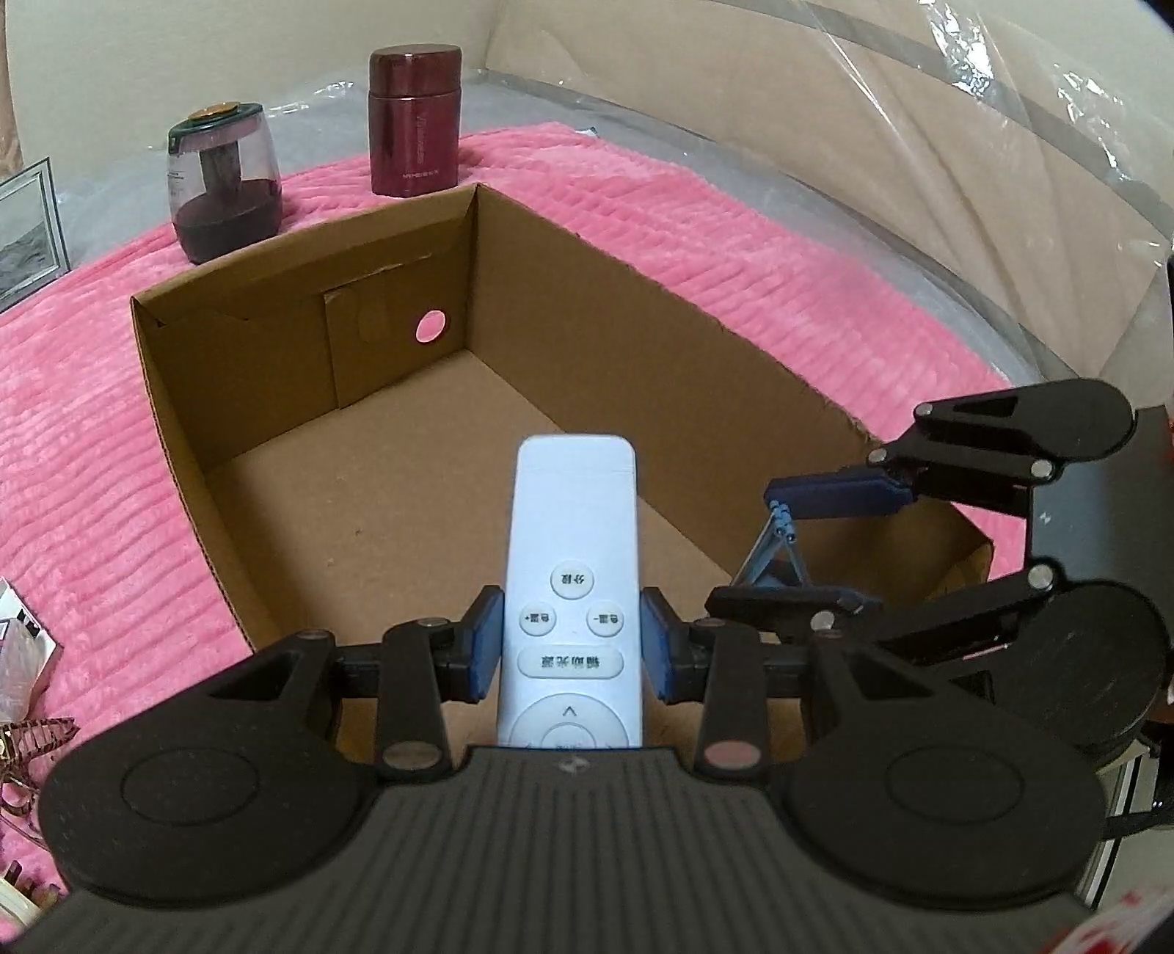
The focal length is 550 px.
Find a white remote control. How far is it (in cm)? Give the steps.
Pixel: (573, 557)
Endpoints: (504, 591), (640, 591)
Size in the image = 640 - 504 = 136 px
True size ≈ 3.7 cm
Depth = focal length × true size / size in the image = 550 × 3.7 / 136 = 15.0 cm
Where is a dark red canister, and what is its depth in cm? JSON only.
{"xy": [414, 122], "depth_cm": 51.9}
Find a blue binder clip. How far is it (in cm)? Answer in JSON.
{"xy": [771, 557], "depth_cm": 17.6}
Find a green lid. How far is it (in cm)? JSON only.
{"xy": [232, 117], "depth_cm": 37.2}
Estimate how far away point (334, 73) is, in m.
0.972
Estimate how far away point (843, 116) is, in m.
0.699
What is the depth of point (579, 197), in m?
0.596
